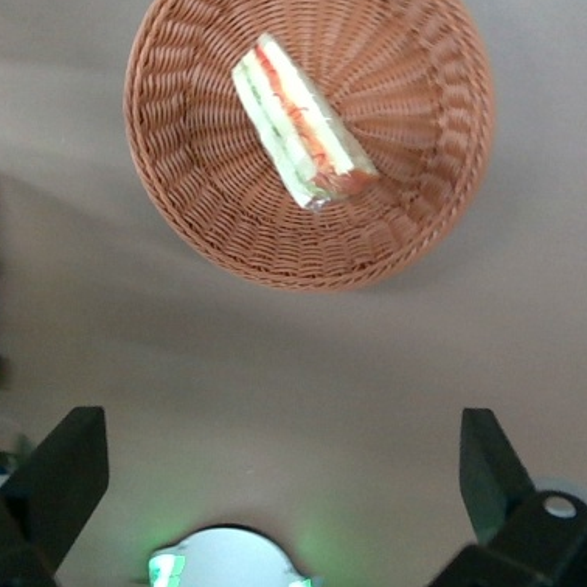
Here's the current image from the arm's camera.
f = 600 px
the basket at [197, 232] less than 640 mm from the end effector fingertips yes
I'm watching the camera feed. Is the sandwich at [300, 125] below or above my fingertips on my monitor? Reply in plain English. In the 2D image, the sandwich at [300, 125] is above the fingertips.
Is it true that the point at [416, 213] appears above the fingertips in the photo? Yes.
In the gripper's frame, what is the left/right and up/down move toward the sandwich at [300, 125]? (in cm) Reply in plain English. In the gripper frame, pointing the fingers straight at the sandwich at [300, 125] calls for a shift of 1.0 cm to the left and 7.7 cm up.
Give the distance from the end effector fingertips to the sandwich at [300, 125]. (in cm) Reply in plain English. Measured at the fingertips, my distance to the sandwich at [300, 125] is 30.0 cm.
